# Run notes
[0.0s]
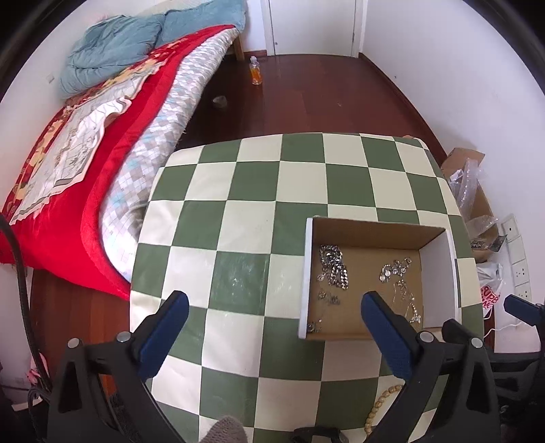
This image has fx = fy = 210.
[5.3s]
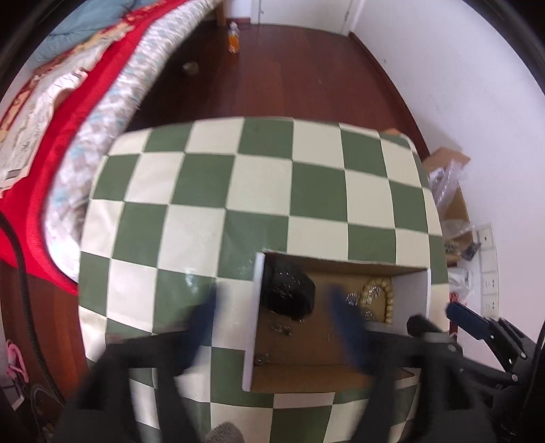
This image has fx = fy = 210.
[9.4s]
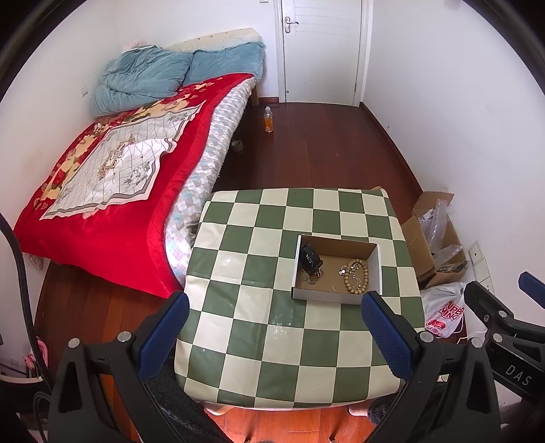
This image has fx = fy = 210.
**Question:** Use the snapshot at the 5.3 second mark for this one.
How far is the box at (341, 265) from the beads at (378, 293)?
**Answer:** 9.7 centimeters

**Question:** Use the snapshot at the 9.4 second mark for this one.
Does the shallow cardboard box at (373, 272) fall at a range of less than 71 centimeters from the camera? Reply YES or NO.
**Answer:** YES

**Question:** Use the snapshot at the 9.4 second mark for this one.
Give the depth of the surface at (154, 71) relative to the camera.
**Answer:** 122.2 centimeters

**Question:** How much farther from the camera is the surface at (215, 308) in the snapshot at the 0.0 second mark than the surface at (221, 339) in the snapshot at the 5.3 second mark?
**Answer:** 4.3 centimeters

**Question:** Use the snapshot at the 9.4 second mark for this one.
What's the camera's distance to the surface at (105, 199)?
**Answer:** 58.1 centimeters

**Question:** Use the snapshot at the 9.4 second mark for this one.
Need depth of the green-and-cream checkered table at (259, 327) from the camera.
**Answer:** 38.2 centimeters

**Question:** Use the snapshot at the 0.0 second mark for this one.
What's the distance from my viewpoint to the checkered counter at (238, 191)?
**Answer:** 31.3 centimeters

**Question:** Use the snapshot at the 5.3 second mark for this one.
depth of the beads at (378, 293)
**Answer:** 22.2 centimeters

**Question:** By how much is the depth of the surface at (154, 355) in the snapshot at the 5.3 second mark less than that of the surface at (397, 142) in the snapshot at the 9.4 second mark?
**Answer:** 128.3 centimeters

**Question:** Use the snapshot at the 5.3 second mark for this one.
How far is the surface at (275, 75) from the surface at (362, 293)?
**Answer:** 115.2 centimeters

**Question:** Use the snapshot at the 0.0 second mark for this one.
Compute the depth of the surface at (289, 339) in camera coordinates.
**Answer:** 21.4 centimeters

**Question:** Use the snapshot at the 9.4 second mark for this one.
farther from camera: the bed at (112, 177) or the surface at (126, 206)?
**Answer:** the bed at (112, 177)

